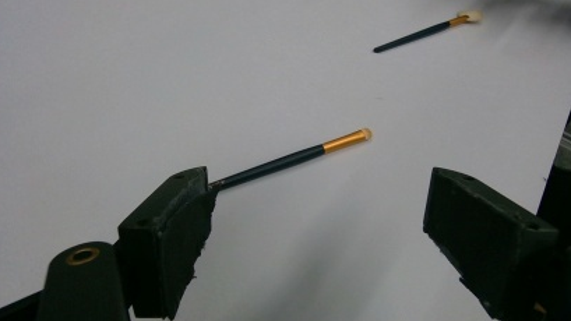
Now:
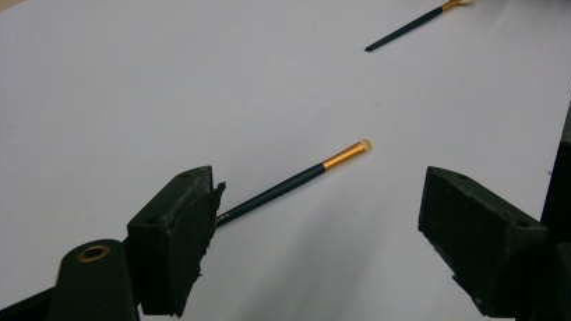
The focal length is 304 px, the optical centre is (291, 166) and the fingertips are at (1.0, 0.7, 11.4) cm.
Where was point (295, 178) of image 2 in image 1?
[294, 156]
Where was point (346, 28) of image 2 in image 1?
[356, 30]
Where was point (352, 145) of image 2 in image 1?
[353, 132]
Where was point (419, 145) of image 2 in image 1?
[420, 140]
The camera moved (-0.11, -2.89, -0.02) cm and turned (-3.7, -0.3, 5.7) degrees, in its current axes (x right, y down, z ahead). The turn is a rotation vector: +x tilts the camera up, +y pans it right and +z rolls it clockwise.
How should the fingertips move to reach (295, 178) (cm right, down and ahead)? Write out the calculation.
Match in image 1: (294, 156)
Lens distortion: small
With the camera's turn undone = (294, 156) rotated by (3.7, 0.3, -5.7) degrees = (294, 136)
Parallax in y = 136 − 178 = -42 px
Pixels from centre = 136 − 166 = -30 px
Depth = (focal length × move down − pixels from centre × move ahead) ÷ parallax = (304 × (-2.89) − (-30) × (-0.02)) ÷ (-42) = (-878.56 − 0.6) ÷ (-42) = -879.16 ÷ (-42) = 20.9 cm
Right of the camera = (x − centre x) × depth ÷ focal length = (295 − 291) × 20.9 ÷ 304 = 0.3 cm
Down from the camera = (y − centre y) × depth ÷ focal length = (178 − 166) × 20.9 ÷ 304 = 0.8 cm
Offset = (right, down, depth) − fingertips = (0.3, 0.8, 20.9) − (1.0, 0.7, 11.4) = (-0.7, 0.1, 9.5) cm
Between the fingers? no
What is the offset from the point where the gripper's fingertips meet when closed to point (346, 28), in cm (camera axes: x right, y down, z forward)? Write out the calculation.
Match in image 1: (356, 30)
Lens distortion: small
With the camera's turn undone = (356, 30) rotated by (3.7, 0.3, -5.7) degrees = (345, -1)
Parallax in y = -1 − 28 = -29 px
Pixels from centre = -1 − 166 = -167 px
Depth = (focal length × move down − pixels from centre × move ahead) ÷ parallax = (304 × (-2.89) − (-167) × (-0.02)) ÷ (-29) = (-878.56 − 3.34) ÷ (-29) = -881.9 ÷ (-29) = 30.4 cm
Right of the camera = (x − centre x) × depth ÷ focal length = (346 − 291) × 30.4 ÷ 304 = 5.5 cm
Down from the camera = (y − centre y) × depth ÷ focal length = (28 − 166) × 30.4 ÷ 304 = -13.8 cm
Offset = (right, down, depth) − fingertips = (5.5, -13.8, 30.4) − (1.0, 0.7, 11.4) = (4.5, -14.5, 19.0) cm
Between the fingers? no
